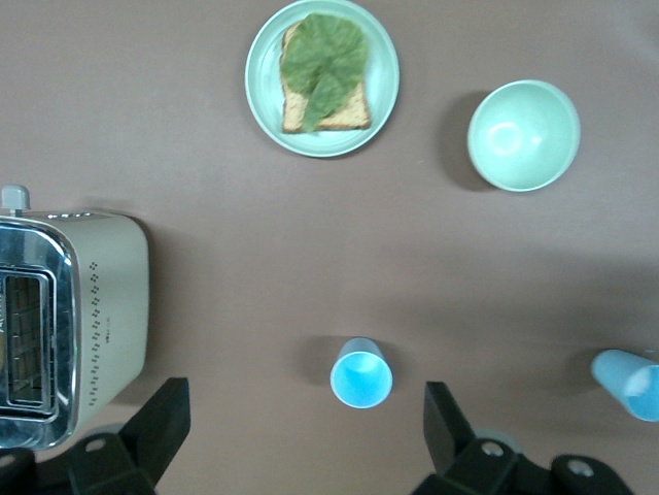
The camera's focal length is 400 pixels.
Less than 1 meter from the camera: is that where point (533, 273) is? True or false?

True.

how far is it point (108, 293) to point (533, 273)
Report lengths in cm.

55.9 centimeters.

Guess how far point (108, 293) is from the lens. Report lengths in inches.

18.1 inches.

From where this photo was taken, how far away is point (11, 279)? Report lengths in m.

0.406 meters.

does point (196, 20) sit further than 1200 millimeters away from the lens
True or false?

False.

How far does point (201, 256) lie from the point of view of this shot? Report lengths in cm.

57.2 centimeters.

